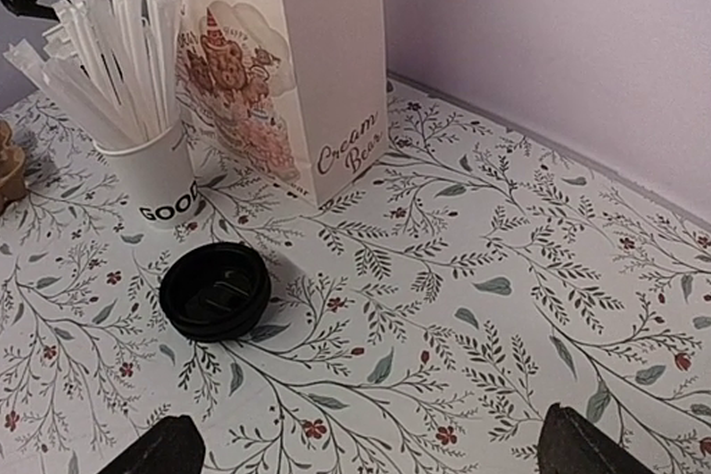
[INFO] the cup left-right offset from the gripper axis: left 7.2 inches
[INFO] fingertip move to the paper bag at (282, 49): left 2.3 inches / up 1.7 inches / forward 11.7 inches
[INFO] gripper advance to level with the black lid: 9.8 inches
